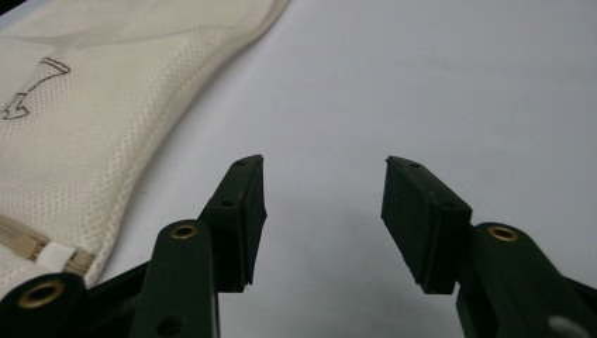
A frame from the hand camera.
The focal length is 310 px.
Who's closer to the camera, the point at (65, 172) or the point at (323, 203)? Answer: The point at (323, 203)
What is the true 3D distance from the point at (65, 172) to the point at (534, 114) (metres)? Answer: Approx. 0.300 m
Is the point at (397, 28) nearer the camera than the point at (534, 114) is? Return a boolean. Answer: False
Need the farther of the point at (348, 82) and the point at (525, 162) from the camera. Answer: The point at (348, 82)
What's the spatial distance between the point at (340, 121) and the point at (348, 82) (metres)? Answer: Approx. 0.040 m
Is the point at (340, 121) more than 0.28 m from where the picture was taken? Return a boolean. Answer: False
